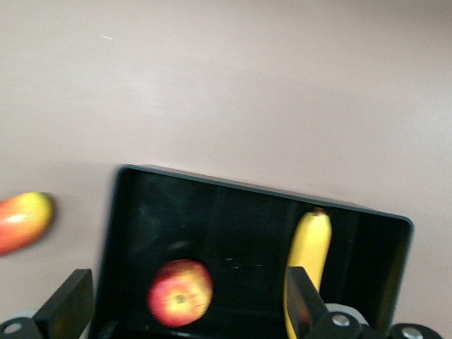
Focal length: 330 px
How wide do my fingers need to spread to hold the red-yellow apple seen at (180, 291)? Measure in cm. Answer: 7.1 centimeters
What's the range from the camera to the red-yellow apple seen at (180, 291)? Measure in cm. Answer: 37.4 centimeters
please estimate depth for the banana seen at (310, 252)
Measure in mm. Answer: 396 millimeters
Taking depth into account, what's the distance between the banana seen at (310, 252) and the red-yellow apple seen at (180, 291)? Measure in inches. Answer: 6.3 inches
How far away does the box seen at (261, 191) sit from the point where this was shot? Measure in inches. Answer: 14.5 inches
